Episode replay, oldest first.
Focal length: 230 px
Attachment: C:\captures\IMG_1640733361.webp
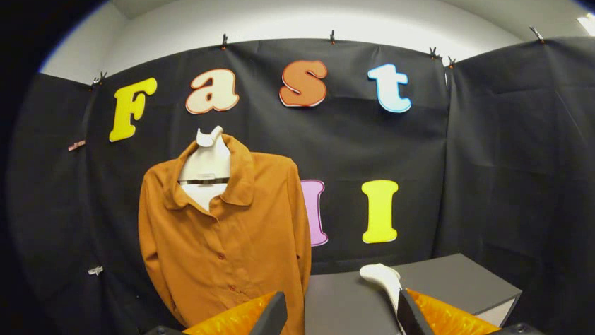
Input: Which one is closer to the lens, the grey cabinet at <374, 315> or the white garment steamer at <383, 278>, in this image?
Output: The grey cabinet, I think.
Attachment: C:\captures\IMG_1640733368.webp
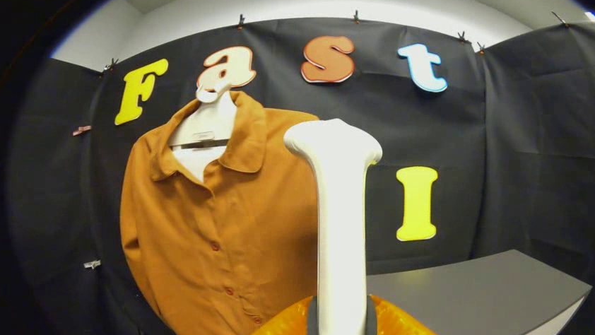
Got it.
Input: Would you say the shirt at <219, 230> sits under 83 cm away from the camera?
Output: Yep.
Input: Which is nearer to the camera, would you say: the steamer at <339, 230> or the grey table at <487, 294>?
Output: It's the steamer.
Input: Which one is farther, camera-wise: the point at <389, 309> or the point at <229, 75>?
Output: The farther one is the point at <229, 75>.
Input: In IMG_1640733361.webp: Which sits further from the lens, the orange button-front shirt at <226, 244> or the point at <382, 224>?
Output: The point at <382, 224> lies farther out.
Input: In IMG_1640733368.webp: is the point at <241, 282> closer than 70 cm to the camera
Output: Yep.
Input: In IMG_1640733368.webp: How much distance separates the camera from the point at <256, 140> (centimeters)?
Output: The point at <256, 140> sits about 36.8 cm away.
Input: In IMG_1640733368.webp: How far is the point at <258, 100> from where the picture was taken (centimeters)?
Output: Roughly 81.4 cm.
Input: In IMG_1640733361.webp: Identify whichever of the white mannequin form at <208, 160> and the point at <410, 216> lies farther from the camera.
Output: The point at <410, 216> is the farther one.
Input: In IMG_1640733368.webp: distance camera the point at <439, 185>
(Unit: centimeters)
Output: Roughly 75.5 cm from the viewpoint.
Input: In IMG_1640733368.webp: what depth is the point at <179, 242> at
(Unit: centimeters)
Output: 36.2 cm from the camera.
